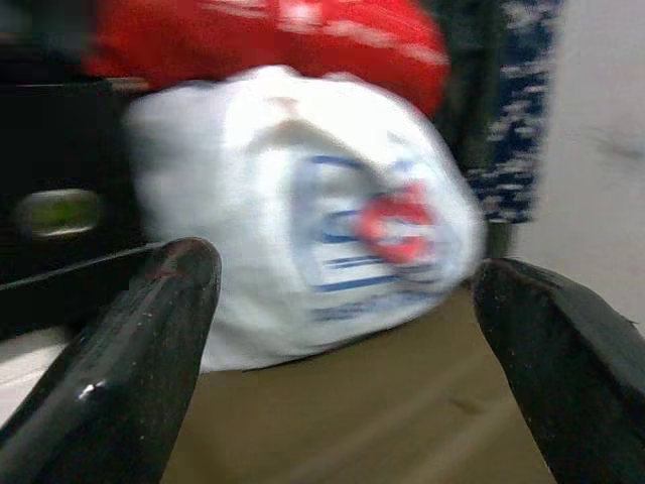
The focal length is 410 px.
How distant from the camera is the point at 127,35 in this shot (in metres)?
0.289

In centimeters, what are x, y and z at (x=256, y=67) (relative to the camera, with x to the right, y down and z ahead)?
(-5.8, -14.8, 34.5)

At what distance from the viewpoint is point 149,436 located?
65 mm

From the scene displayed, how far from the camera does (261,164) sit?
27.3cm

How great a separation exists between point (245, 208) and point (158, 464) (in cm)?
20.6

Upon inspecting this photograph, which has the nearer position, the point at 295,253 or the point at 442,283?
the point at 295,253

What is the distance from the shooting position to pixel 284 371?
294 mm

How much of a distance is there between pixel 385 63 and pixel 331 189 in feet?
0.607

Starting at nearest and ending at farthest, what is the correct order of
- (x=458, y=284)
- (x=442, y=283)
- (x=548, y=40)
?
(x=442, y=283), (x=458, y=284), (x=548, y=40)

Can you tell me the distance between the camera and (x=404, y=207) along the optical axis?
0.308m

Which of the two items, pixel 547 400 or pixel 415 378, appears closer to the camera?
pixel 547 400

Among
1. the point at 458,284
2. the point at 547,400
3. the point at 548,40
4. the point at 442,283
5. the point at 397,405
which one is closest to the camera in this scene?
the point at 547,400

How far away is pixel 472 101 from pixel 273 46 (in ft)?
2.094

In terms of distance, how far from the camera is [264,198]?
269 mm

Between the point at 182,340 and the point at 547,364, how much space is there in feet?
0.215

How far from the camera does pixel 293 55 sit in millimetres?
355

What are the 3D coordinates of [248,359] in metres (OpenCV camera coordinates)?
(-0.053, 0.081, 0.284)

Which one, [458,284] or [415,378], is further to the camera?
[458,284]

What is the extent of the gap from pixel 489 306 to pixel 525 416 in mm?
24

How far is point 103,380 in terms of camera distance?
0.179 feet

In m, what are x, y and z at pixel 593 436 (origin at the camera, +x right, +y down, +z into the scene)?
(0.041, 0.030, 0.062)

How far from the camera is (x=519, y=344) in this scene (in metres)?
0.082

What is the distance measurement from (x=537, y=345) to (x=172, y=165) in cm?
26.8
